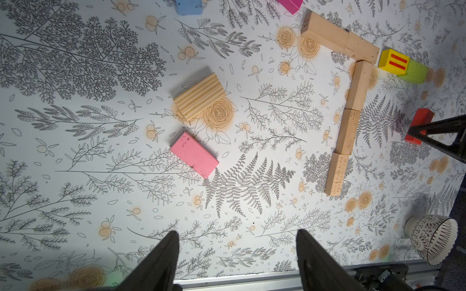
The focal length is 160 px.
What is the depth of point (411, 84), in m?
0.336
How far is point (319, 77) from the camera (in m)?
0.265
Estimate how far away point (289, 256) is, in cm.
31.5
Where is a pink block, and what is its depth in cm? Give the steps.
Position in the image: (194, 154)
Edge pixels: (177, 139), (214, 169)
Apparent size = √((214 - 177)² + (169 - 139)²) = 48 px
Real size ≈ 6.1 cm
Distance = focal length × real size / apparent size = 160 × 6.1 / 48 = 20.3 cm
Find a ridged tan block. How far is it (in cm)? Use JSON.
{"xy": [199, 100], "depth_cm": 20.2}
